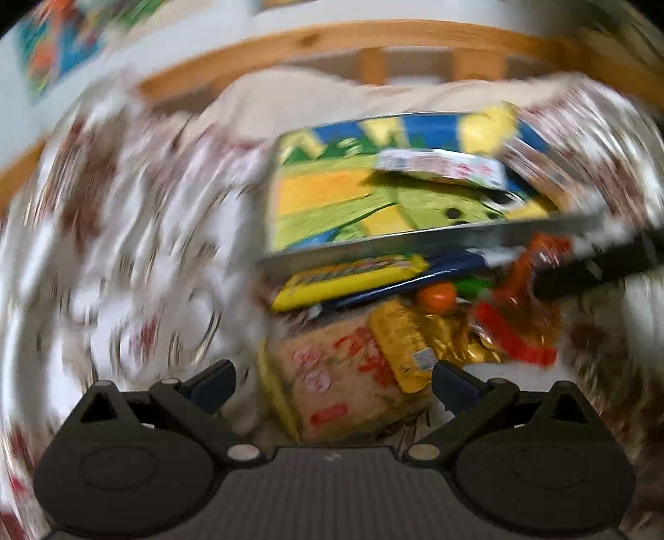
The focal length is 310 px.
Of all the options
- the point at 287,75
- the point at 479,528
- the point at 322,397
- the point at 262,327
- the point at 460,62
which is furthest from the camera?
the point at 460,62

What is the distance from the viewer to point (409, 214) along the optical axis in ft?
0.941

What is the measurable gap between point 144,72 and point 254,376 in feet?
2.013

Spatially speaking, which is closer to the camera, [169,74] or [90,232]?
[90,232]

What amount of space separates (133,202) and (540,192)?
0.457 m

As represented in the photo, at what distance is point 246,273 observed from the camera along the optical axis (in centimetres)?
23.6

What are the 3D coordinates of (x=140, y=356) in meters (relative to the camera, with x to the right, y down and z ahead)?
(-0.154, 0.053, 0.206)

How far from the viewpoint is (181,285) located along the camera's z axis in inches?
8.54

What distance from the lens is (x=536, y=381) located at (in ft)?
0.514

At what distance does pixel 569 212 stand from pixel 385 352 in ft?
0.788

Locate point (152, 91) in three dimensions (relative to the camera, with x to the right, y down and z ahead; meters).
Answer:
(-0.324, -0.352, 0.392)

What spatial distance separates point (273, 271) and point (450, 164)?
232 mm

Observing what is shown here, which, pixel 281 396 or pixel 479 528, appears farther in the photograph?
pixel 281 396

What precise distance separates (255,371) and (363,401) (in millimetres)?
66

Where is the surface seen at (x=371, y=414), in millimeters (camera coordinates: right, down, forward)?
(20, 68, 155)

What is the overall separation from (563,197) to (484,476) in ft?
0.999

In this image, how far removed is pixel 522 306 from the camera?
17.7 cm

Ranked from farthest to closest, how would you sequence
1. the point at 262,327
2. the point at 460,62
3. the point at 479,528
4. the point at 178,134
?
the point at 460,62 > the point at 178,134 > the point at 262,327 > the point at 479,528

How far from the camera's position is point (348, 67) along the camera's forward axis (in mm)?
439

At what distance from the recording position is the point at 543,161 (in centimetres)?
25.7

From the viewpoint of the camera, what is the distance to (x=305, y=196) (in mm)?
332

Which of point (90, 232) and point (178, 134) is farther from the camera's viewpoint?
point (178, 134)

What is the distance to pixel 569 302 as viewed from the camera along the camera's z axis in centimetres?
19.5
